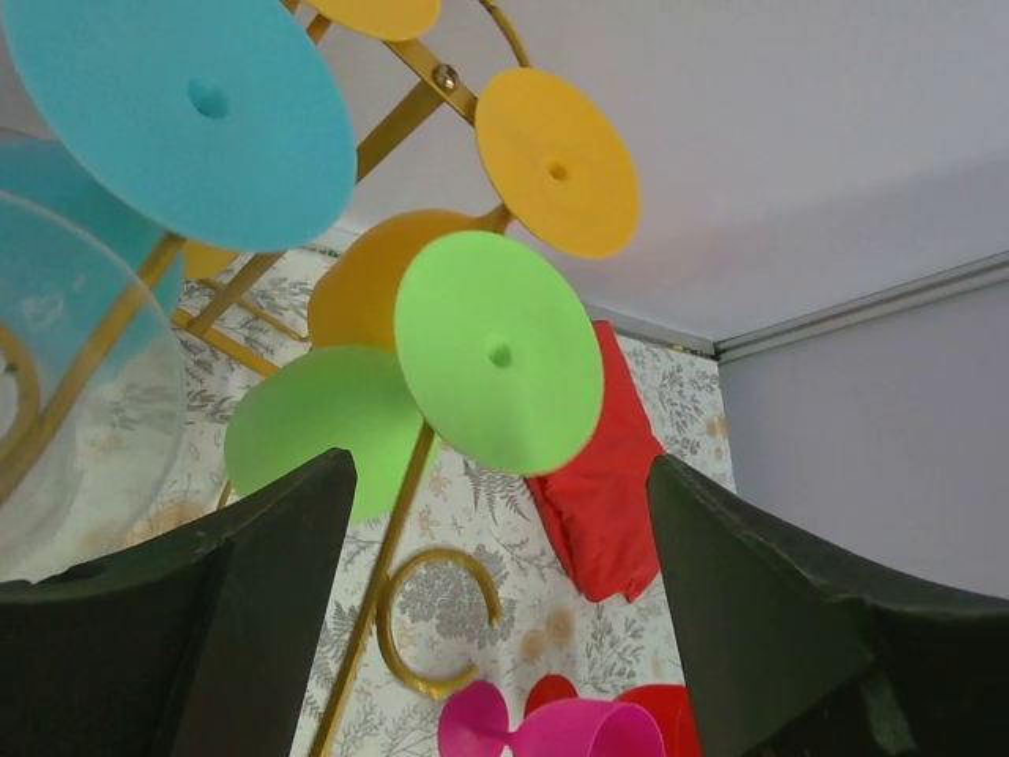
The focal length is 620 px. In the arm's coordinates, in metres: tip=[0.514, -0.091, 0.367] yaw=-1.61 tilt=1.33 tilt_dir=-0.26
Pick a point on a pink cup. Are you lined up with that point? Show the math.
Pink cup: pixel (569, 726)
Going straight down, the gripper lands at: (457, 473)
Offset right in the image ≈ 0.248 m
Offset up in the image ≈ -0.103 m
Image right, in the arm's axes = (cos(yaw), sin(yaw)) = (cos(-1.61), sin(-1.61)) = (-0.039, -0.999)
Image up, in the arm's axes = (-sin(yaw), cos(yaw)) = (0.999, -0.039)
Move = offset right * image right + offset up * image up = 0.248 * (-0.039, -0.999) + (-0.103) * (0.999, -0.039) = (-0.113, -0.244) m
Goal = tip + move = (0.514, -0.091) + (-0.113, -0.244) = (0.401, -0.335) m
Length of the move = sqrt((-0.113)^2 + (-0.244)^2) = 0.269 m
Lined up (within 0.02 m)? 0.269 >= 0.02, so no
